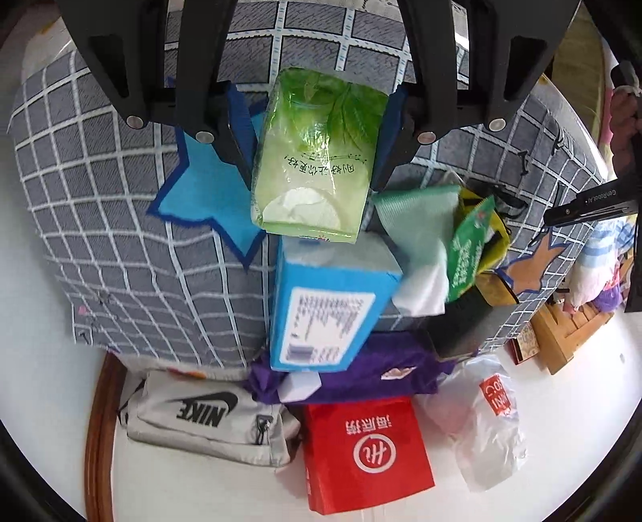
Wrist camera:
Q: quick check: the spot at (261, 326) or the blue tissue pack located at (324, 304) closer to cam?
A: The blue tissue pack located at (324, 304).
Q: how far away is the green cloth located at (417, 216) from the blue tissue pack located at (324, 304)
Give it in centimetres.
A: 9.6 cm.
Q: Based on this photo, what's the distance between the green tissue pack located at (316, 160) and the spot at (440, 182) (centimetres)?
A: 14.1 cm.
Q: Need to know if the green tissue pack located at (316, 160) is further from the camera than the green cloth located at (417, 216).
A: No.
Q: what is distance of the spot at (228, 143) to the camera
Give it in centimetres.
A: 7.9 cm.
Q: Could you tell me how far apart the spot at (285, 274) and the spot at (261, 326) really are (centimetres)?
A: 14.8 cm.
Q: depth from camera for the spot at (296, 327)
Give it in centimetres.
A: 19.9 cm.
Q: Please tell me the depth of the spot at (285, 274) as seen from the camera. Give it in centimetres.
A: 16.7 cm.
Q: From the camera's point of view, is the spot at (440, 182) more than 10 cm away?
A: Yes.
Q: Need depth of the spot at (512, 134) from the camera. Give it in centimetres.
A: 15.9 cm.
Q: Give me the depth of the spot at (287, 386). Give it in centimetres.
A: 34.6 cm.
